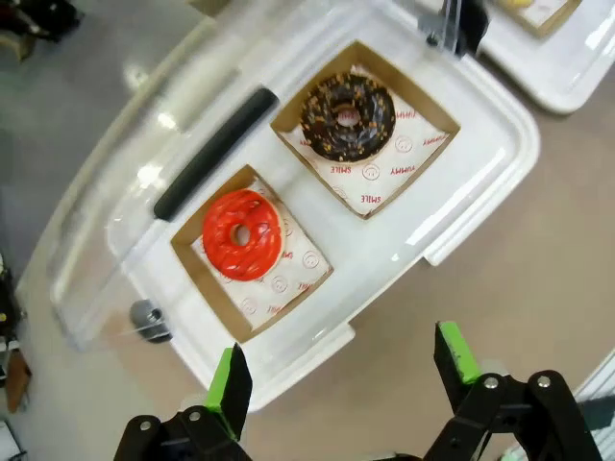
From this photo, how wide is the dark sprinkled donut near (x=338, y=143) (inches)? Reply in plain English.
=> The dark sprinkled donut near (x=338, y=143) is roughly 3.6 inches across.
